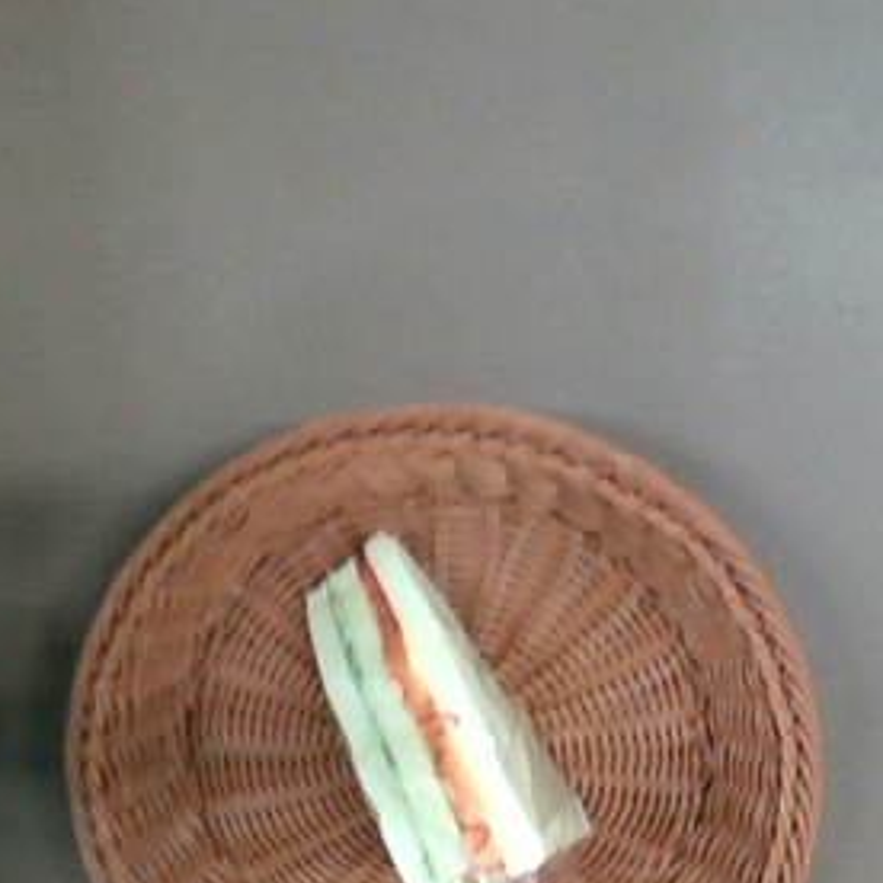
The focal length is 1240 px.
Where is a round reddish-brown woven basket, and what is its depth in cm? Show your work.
Position in the image: (619, 609)
Edges: (68, 759), (820, 759)
Span in the image = 820 - 68 = 752 px
True span: about 29.0 cm
Distance = focal length * true span / span in the image = 1240 * 29.0 / 752 = 47.8 cm
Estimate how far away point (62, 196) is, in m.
0.49
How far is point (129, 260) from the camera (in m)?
0.49
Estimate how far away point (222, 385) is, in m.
0.50
